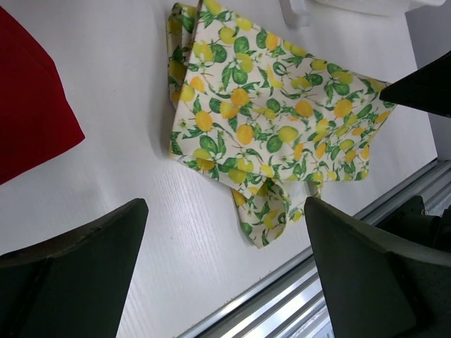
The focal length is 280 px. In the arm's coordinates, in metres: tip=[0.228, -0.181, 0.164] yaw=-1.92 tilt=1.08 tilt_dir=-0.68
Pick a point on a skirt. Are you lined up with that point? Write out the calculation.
Skirt: pixel (268, 120)
Going straight down, the gripper lands at: (145, 196)
Offset right in the image ≈ 0.126 m
Offset up in the image ≈ 0.086 m
Image right, in the arm's axes = (cos(yaw), sin(yaw)) = (cos(-1.92), sin(-1.92)) = (-0.342, -0.940)
Image up, in the arm's axes = (-sin(yaw), cos(yaw)) = (0.940, -0.342)
Move = offset right × image right + offset up × image up = 0.126 × (-0.342, -0.940) + 0.086 × (0.940, -0.342) = (0.038, -0.148) m
Goal = tip + move = (0.228, -0.181) + (0.038, -0.148) = (0.266, -0.329) m
Distance to move = √(0.038² + (-0.148)²) = 0.153 m
Lined up (within 0.02 m)? 0.153 ≥ 0.02, so no
